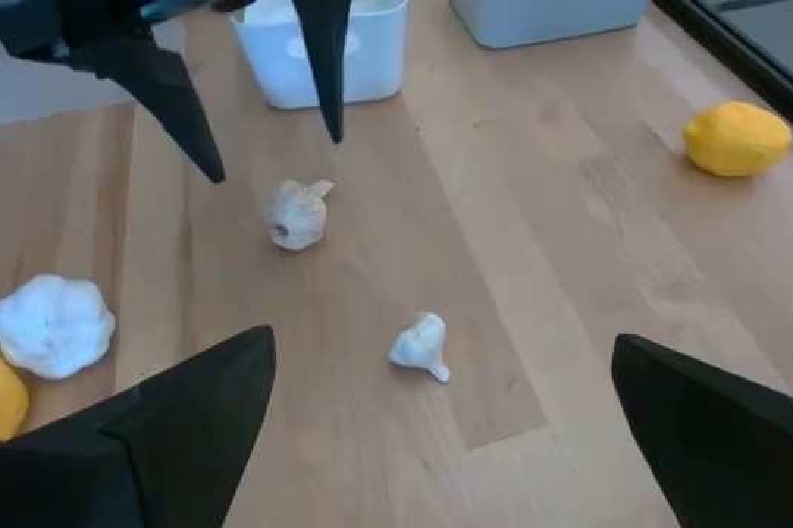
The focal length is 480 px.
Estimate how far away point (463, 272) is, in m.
0.317
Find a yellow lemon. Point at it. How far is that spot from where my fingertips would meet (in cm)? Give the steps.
Where the fingertips would meet: at (452, 347), depth ≈ 10.9 cm
Yellow lemon: at (736, 134), depth ≈ 33.2 cm
Ahead = object depth − fingertip depth = 33.2 − 10.9 = 22.3 cm
Right of the fingertips ≈ 22.2 cm
Down from the fingertips ≈ -11.2 cm
Distance = √(ahead² + right² + down²) = √(22.3² + 22.2² + (-11.2)²) = 33.4 cm
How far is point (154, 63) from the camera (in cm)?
22.7
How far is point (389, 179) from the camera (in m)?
0.368
